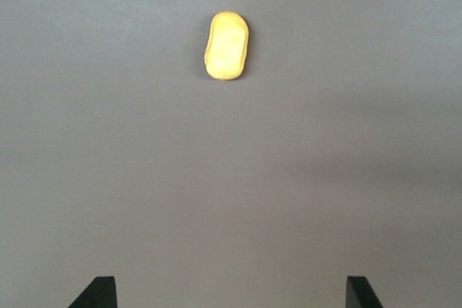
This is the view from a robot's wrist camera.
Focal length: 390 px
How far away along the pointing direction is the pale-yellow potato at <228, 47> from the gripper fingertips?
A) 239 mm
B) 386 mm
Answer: B) 386 mm
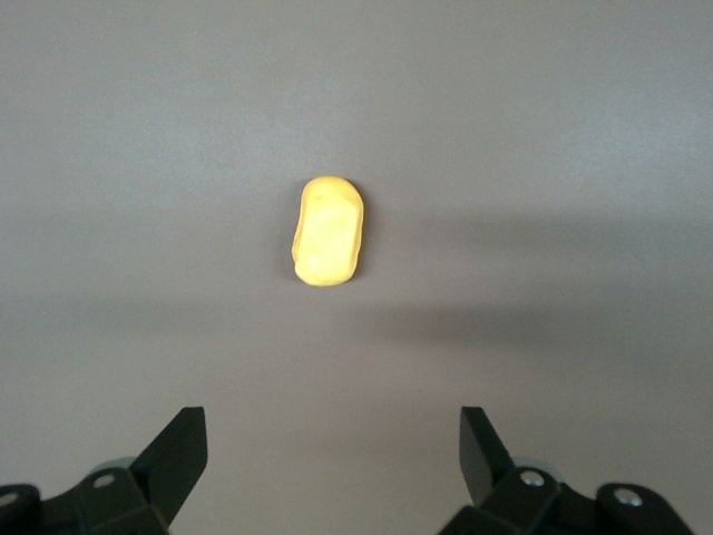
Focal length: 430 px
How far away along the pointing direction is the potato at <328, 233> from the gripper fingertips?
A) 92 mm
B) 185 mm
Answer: B) 185 mm
